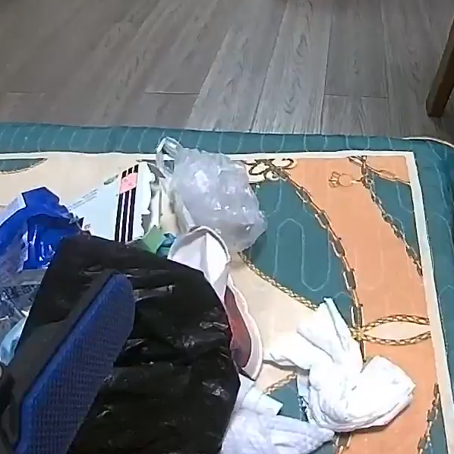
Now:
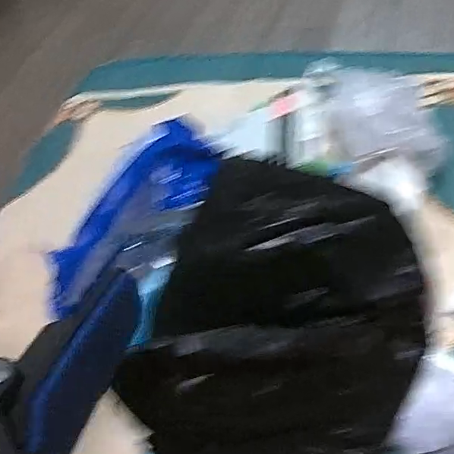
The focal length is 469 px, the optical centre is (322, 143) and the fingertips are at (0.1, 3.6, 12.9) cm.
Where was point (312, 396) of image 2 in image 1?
[142, 421]
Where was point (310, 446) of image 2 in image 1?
out of view
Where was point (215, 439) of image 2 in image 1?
out of view
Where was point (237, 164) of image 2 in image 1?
[77, 239]
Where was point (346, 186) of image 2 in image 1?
[169, 257]
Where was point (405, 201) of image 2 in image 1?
[221, 269]
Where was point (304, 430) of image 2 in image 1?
[140, 452]
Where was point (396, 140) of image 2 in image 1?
[221, 216]
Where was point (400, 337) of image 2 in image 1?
[209, 379]
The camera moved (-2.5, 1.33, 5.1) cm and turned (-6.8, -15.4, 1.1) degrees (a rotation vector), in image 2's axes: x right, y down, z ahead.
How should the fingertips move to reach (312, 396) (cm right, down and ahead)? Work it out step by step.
In image 1: (142, 421)
Lens distortion: too large to triangulate
Depth ~ 15.2 cm
Right of the camera ~ -0.4 cm
Down from the camera ~ 9.2 cm
From the fingertips = (right, down, depth) - fingertips = (-0.4, 9.2, 15.2) - (0.1, 3.6, 12.9) = (-0.5, 5.6, 2.3) cm
Between the fingers? no
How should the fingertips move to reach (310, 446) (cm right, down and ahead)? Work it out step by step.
In image 1: out of view, so can't triangulate
Depth ~ 15.3 cm
Right of the camera ~ -0.5 cm
Down from the camera ~ 11.6 cm
From the fingertips = (right, down, depth) - fingertips = (-0.5, 11.6, 15.3) - (0.1, 3.6, 12.9) = (-0.6, 8.0, 2.4) cm
Between the fingers? no
